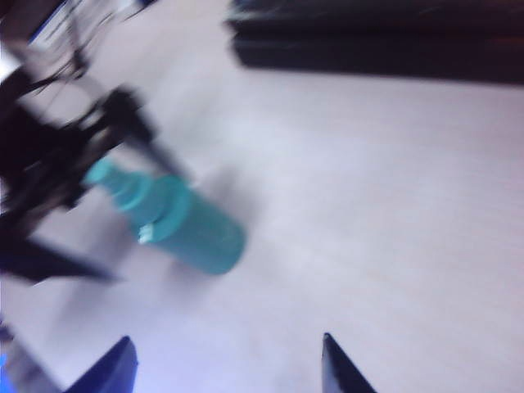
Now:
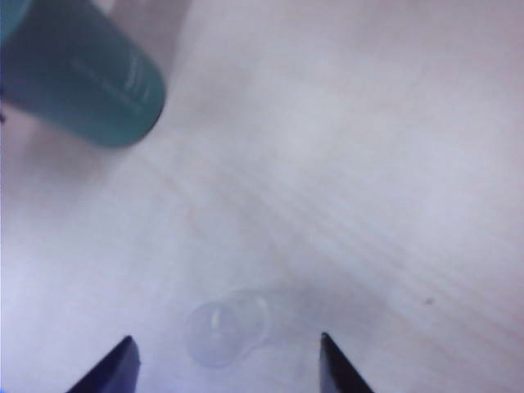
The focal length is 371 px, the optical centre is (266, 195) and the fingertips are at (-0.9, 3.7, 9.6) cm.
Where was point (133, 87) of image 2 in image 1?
[227, 239]
